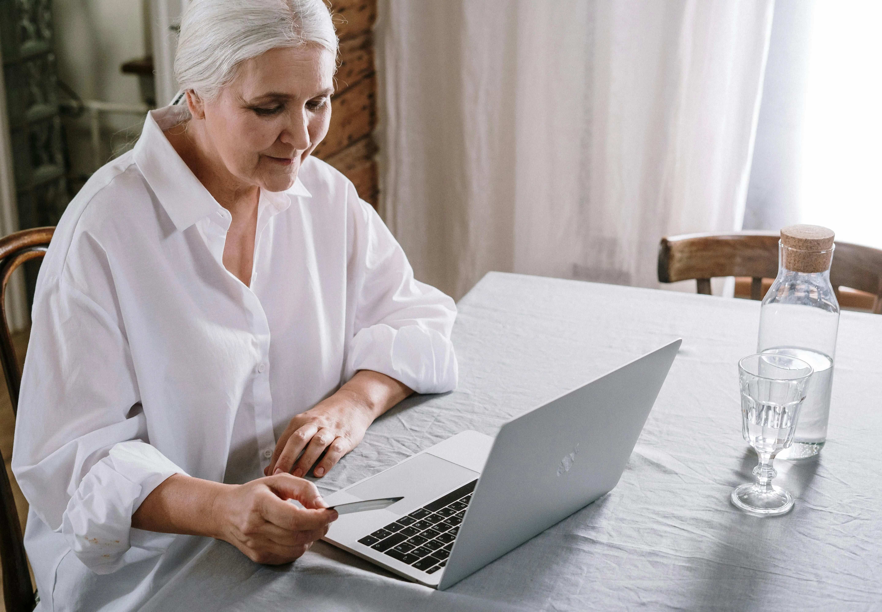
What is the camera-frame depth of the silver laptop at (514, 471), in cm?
87.9
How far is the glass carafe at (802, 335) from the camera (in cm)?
106.2
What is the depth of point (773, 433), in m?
0.966
